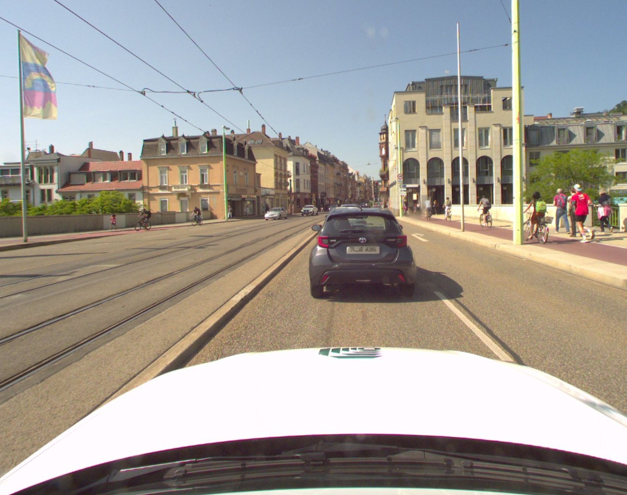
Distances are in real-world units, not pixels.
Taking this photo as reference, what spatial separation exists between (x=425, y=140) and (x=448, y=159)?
11.6 feet

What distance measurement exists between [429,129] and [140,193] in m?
37.5

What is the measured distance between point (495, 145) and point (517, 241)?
115ft

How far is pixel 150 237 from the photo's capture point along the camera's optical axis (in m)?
22.9

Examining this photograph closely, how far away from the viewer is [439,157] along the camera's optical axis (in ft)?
140

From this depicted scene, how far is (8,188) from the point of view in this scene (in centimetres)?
5484

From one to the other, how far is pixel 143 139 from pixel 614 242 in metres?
52.1

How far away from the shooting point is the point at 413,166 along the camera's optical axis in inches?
1721

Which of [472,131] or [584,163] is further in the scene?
[472,131]

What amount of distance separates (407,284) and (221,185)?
44886mm

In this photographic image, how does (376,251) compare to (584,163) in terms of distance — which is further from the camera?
(584,163)

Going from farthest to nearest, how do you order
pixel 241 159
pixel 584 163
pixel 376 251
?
pixel 241 159 → pixel 584 163 → pixel 376 251

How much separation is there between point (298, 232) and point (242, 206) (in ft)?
115

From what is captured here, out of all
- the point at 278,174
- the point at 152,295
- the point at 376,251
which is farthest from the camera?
the point at 278,174

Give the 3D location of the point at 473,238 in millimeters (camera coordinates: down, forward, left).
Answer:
(-355, 14474, -6295)

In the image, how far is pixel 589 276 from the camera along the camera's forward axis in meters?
7.34

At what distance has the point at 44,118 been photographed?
62.5ft

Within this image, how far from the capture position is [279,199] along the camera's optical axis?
69.9m

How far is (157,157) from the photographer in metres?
49.3

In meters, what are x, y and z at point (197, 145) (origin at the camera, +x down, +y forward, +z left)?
(-12.98, 48.57, 14.65)

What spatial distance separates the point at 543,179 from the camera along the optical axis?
35192 mm

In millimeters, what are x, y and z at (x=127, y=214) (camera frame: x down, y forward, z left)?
(-2928, 33153, 15456)

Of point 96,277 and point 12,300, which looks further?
point 96,277
